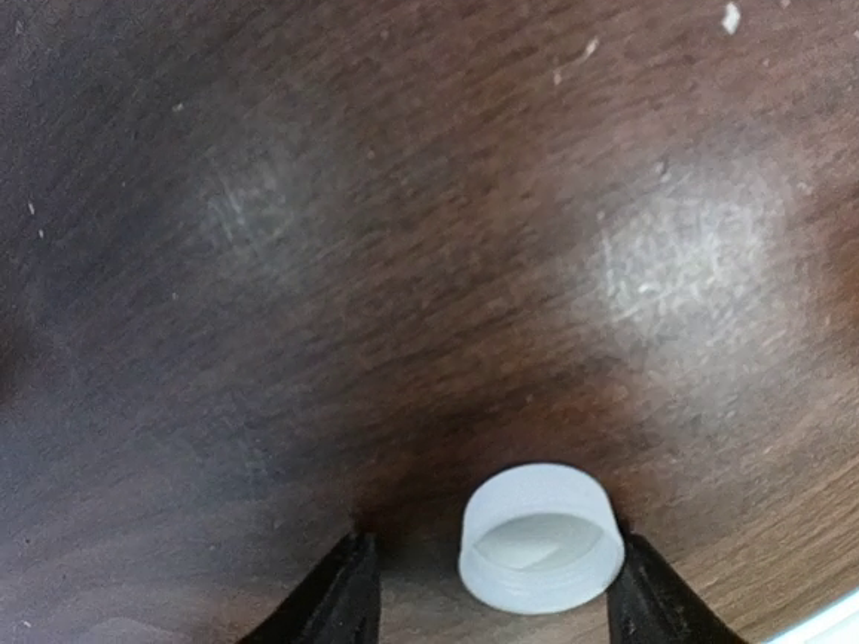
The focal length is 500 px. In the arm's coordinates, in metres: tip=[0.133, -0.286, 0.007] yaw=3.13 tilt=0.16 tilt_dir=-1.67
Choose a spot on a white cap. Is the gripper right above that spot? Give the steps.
White cap: pixel (543, 546)
Spot straight below the gripper: (494, 560)
Error right in the image: about 0.009 m
Error up in the image: about 0.010 m
Image right, in the arm's axes = (cos(yaw), sin(yaw)) = (cos(3.13), sin(3.13)) = (-1.000, 0.012)
Image up, in the arm's axes = (-sin(yaw), cos(yaw)) = (-0.012, -1.000)
Move = error right * image right + error up * image up = 0.009 * (-1.000, 0.012) + 0.010 * (-0.012, -1.000) = (-0.009, -0.010) m
New position = tip + move = (0.133, -0.286) + (-0.009, -0.010) = (0.124, -0.296) m
Length of the move = sqrt((-0.009)^2 + (-0.010)^2) = 0.013 m
Lined up (within 0.02 m)? 0.013 < 0.02, so yes
